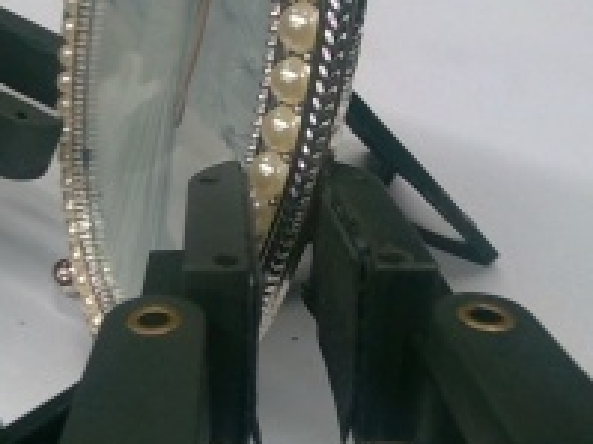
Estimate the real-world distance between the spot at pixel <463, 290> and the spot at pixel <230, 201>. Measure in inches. 5.2
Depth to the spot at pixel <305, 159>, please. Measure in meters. 0.095
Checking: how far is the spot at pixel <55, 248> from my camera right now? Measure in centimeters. 22.8
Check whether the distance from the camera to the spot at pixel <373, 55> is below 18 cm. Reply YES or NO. NO.
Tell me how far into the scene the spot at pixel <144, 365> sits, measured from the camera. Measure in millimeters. 63
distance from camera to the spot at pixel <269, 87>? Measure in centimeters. 9.5
